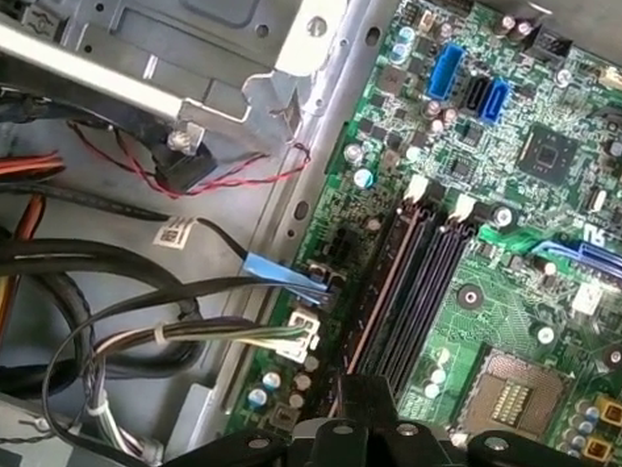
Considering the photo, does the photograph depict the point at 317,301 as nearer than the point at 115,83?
No

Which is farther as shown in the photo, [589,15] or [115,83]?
[589,15]

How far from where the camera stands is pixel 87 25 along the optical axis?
23.2 centimetres

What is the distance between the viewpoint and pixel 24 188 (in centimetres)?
21.5

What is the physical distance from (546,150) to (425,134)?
0.181 feet

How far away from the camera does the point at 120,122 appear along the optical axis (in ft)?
0.487

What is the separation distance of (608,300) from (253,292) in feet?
0.538

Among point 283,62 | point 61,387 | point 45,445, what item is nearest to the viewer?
point 283,62

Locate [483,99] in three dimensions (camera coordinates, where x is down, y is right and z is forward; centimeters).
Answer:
(-5.7, 7.4, 22.0)

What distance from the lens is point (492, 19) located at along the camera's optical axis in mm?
221

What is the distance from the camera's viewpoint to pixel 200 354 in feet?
0.790

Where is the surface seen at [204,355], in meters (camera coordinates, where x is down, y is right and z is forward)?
(0.058, -0.050, 0.247)

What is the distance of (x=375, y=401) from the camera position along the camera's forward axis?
137 mm

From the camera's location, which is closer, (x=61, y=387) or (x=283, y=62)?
(x=283, y=62)

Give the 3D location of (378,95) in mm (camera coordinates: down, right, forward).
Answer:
(-60, 29, 224)

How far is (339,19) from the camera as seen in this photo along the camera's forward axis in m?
0.083

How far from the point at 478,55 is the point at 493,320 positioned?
0.118m

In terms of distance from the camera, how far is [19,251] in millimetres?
172

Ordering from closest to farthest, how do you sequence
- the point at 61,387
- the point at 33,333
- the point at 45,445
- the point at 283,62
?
the point at 283,62
the point at 45,445
the point at 61,387
the point at 33,333

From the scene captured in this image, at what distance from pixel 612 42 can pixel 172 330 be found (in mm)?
208

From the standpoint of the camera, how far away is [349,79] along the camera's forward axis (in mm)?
234

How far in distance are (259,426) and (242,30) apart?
181 mm

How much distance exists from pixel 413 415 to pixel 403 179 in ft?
0.355
